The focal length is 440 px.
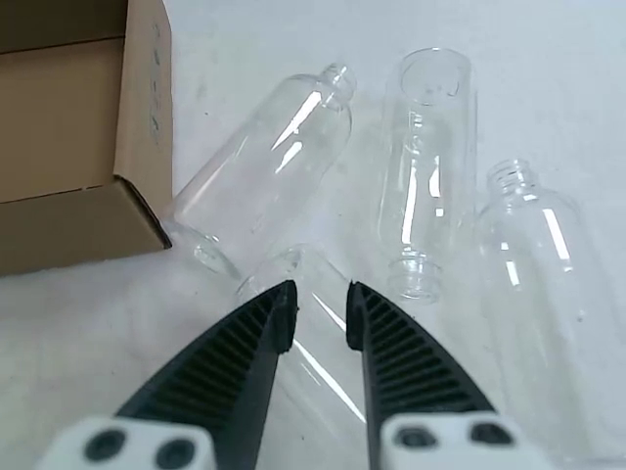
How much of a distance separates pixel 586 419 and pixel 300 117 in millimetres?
192

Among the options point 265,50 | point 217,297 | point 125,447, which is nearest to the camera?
point 125,447

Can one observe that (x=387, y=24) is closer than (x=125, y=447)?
No

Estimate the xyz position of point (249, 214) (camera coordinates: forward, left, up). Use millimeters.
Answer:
(212, 34, 10)

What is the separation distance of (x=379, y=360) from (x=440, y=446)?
1.21 inches

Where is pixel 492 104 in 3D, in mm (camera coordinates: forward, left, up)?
(251, -97, 74)

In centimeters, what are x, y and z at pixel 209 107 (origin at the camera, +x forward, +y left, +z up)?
(24.6, 6.2, 7.1)

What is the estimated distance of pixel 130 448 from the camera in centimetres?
6.9

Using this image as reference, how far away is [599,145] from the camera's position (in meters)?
0.238

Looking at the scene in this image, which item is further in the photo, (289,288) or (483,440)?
(289,288)

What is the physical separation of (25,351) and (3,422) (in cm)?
2.7

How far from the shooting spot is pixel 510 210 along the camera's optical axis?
0.216 metres

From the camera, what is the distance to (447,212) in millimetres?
215

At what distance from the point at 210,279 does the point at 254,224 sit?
3.3cm

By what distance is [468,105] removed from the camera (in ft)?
0.824

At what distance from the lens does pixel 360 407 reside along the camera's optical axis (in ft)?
0.556

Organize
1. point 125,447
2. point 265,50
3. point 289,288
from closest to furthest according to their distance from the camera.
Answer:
1. point 125,447
2. point 289,288
3. point 265,50

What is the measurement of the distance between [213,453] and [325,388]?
0.106 m

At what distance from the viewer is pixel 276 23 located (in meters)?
0.285

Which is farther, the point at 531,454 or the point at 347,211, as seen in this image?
the point at 347,211

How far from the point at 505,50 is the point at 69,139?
257mm

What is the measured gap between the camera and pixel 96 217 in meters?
0.168

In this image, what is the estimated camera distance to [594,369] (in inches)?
7.04
